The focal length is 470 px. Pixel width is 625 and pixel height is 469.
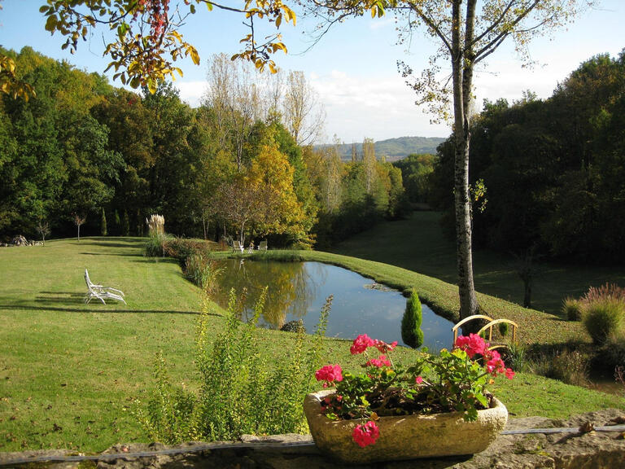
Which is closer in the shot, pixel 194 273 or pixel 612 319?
pixel 612 319

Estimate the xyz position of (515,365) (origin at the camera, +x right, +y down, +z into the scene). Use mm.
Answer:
(3644, 2344, 8352)

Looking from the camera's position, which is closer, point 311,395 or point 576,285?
point 311,395

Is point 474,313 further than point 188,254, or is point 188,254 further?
point 188,254

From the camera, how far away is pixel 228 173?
2898cm

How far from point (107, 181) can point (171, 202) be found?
4387mm

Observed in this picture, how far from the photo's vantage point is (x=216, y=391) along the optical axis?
3.41 meters

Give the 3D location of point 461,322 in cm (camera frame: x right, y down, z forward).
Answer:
(249, 147, 775)

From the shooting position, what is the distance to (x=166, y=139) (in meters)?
32.6

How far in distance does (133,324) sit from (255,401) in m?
6.72

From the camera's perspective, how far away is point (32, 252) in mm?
19484

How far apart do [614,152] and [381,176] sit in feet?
102

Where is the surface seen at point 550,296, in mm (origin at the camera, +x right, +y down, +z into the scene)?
(9950, 2602, 19453)

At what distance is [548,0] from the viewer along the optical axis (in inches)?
330

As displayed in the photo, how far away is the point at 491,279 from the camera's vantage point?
23.9 meters

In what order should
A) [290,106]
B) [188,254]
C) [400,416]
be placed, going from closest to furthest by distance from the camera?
[400,416]
[188,254]
[290,106]

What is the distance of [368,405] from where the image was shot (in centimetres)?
242

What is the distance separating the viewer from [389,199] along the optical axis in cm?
4981

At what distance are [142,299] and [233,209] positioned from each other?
45.8ft

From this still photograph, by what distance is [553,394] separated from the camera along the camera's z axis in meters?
6.62

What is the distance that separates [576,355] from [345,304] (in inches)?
262

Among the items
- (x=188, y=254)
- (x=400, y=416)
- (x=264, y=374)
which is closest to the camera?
(x=400, y=416)

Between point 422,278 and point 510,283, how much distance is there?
683 cm
